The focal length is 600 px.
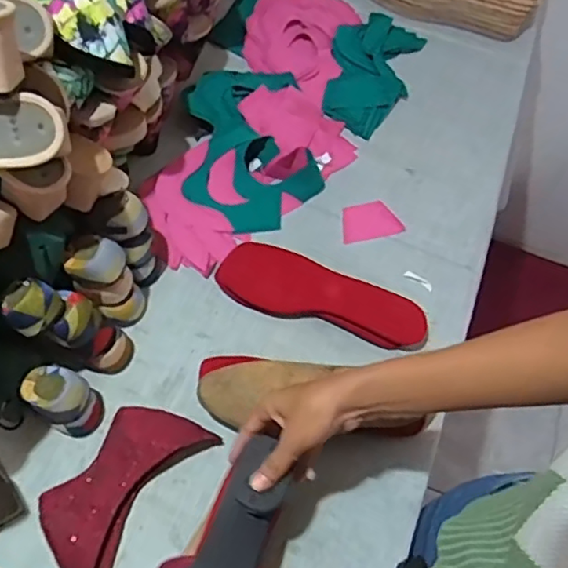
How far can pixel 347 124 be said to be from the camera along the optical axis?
2.827 feet

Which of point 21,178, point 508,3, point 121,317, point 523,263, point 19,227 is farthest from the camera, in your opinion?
point 523,263

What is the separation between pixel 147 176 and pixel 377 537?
1.754 feet

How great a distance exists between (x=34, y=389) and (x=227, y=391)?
0.192m

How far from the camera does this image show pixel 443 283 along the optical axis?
0.746 metres

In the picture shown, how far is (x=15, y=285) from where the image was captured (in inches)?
23.70

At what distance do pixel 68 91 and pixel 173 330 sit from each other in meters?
0.287

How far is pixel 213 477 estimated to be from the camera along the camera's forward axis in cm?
63.4

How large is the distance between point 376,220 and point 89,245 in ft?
1.176

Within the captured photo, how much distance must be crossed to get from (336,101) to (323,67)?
0.059 metres

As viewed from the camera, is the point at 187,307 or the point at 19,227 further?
the point at 187,307

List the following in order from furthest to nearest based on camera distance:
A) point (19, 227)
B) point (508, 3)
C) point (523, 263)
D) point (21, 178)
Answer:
point (523, 263)
point (508, 3)
point (19, 227)
point (21, 178)

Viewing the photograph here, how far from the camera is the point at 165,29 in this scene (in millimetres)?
702

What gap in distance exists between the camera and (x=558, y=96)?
112.4 centimetres

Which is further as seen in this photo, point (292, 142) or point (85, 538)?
point (292, 142)

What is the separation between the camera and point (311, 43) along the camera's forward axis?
0.897 m

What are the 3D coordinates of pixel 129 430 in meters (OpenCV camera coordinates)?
(-0.163, 0.154, 0.633)

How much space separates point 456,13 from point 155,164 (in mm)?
521

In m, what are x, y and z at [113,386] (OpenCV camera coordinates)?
(-0.191, 0.115, 0.675)

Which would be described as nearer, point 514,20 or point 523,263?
point 514,20

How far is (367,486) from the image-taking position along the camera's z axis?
63.7 cm

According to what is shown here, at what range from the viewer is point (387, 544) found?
61.3 centimetres

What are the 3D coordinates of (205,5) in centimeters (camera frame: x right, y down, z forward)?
(-10.6, -37.4, 80.8)
